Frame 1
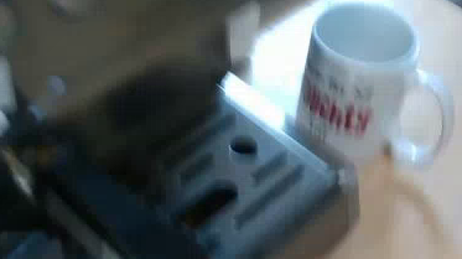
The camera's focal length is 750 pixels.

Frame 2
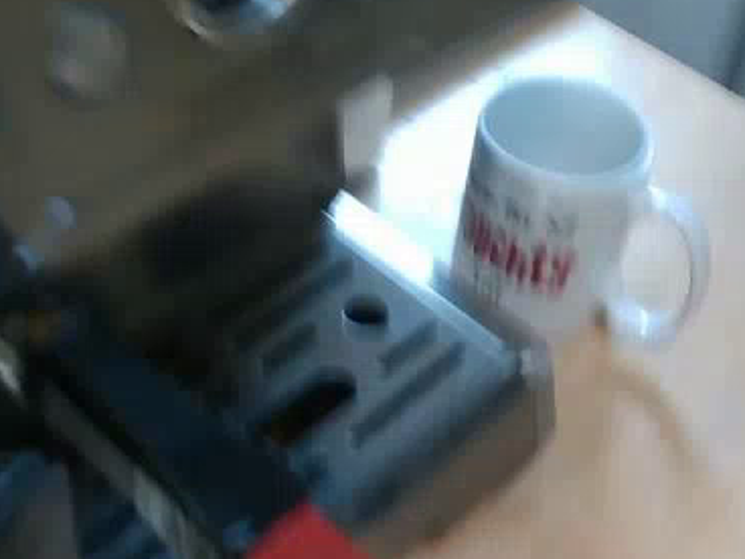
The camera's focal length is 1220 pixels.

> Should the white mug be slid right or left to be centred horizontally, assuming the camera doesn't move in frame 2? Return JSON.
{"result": "left"}
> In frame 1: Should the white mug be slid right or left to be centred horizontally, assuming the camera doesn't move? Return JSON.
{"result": "left"}
